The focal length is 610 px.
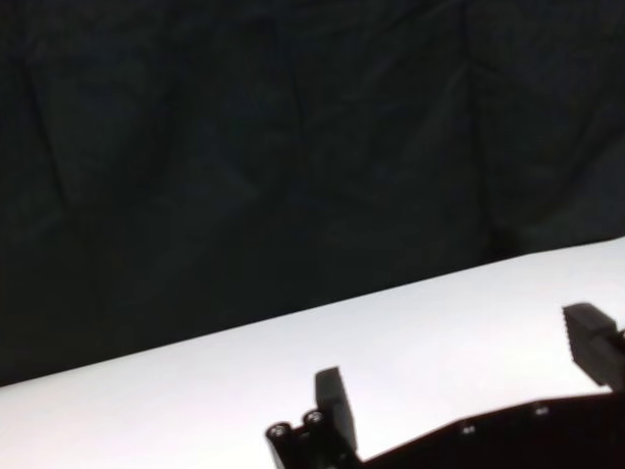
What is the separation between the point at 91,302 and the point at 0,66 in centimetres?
20.2

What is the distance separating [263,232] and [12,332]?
230 mm

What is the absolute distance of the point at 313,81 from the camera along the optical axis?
1.704ft

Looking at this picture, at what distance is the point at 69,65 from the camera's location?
1.578 ft

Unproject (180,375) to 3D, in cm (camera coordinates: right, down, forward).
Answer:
(-10.8, 11.6, 50.2)

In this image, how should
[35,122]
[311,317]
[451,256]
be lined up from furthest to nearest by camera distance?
[451,256], [311,317], [35,122]

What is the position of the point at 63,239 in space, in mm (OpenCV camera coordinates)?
(-208, 4, 517)

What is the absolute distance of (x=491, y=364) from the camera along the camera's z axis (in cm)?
40.6

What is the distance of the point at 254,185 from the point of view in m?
0.538

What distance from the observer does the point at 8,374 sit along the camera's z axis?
541 millimetres

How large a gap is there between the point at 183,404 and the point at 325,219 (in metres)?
0.207

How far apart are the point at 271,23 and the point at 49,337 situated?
0.328m

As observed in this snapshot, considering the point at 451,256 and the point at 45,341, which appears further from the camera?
the point at 451,256

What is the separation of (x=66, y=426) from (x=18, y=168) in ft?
0.671

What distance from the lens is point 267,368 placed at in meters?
0.479

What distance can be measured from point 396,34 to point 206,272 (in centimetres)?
26.6

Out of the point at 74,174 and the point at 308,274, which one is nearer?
the point at 74,174

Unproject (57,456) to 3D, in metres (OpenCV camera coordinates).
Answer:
(-0.173, 0.151, 0.418)

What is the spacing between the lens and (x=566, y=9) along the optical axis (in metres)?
0.545

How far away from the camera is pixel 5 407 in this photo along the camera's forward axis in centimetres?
51.9

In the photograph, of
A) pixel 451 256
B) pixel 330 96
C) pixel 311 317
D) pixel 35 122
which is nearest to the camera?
pixel 35 122

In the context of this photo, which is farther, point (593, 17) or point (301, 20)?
point (593, 17)

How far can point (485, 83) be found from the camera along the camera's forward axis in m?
0.569
